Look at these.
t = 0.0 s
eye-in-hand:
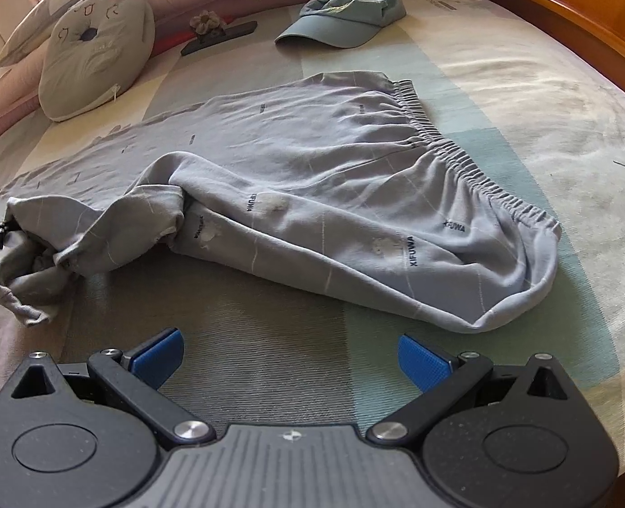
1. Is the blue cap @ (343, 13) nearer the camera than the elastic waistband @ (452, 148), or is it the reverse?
The nearer one is the elastic waistband.
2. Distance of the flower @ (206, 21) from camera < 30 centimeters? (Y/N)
N.
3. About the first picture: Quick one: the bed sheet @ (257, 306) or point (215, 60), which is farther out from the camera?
point (215, 60)
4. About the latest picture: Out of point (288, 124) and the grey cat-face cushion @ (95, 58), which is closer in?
point (288, 124)
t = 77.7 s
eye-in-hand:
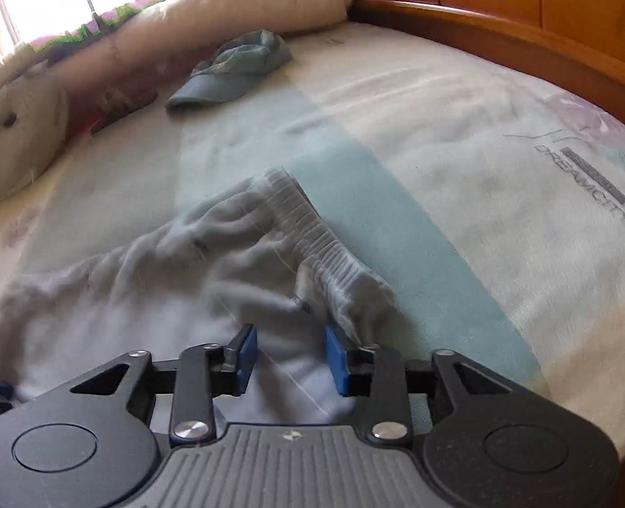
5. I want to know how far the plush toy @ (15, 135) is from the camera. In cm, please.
Looks like 48.0 centimeters.
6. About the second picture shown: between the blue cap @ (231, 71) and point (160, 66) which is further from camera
Probably point (160, 66).
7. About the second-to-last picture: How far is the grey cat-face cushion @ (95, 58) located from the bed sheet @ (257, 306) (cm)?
Best guess: 63.8 centimeters.
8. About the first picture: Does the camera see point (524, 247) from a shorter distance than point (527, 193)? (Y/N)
Y.
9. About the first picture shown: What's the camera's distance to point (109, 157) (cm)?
Approximately 37.8 centimeters.
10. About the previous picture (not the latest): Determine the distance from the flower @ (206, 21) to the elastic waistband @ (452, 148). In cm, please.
Just about 57.7 centimeters.
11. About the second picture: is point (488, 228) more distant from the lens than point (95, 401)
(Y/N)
Y.
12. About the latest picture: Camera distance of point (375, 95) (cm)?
I'd say 36.0 centimeters.
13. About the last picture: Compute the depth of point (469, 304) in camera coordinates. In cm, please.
Somewhere near 15.6 centimeters.
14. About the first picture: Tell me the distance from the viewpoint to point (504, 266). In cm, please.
That's 18.5 centimeters.
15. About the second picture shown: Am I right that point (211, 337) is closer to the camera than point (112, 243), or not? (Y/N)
Y.
